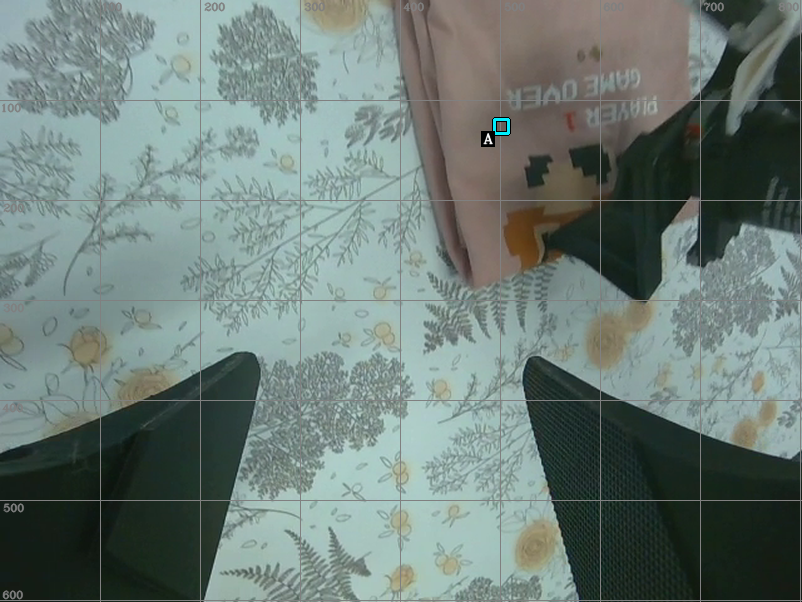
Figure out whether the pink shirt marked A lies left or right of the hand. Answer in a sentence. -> The answer is right.
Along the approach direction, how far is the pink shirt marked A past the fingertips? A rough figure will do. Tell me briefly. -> About 8 inches along the axis.
